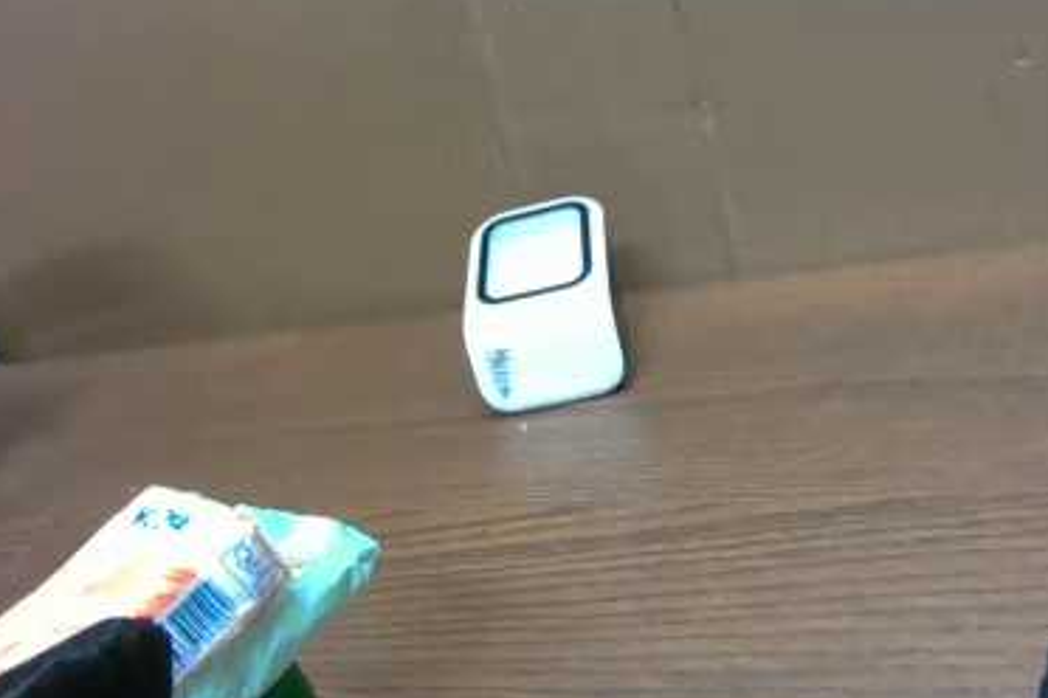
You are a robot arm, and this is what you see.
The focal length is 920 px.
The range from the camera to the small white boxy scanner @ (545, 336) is 0.530 metres.
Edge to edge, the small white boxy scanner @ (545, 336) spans 0.089 metres.
